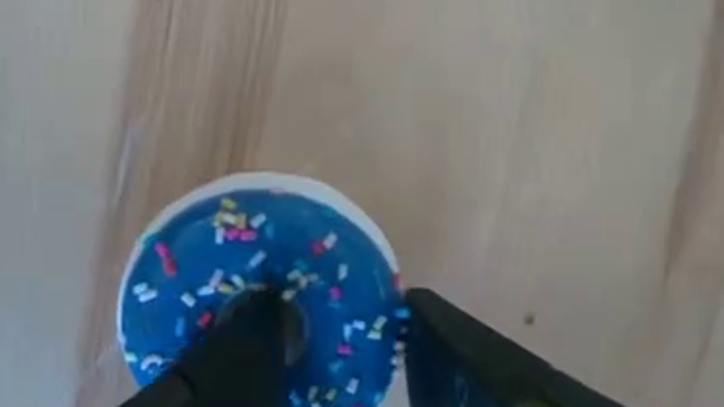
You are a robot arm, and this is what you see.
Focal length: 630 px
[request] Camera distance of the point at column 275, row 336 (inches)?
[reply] 3.4 in
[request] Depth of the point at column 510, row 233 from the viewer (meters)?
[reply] 0.116 m
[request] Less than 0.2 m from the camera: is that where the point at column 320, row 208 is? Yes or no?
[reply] yes
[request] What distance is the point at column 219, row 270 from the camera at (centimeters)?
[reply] 9.3 cm
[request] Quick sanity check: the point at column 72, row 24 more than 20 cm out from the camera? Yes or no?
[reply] no
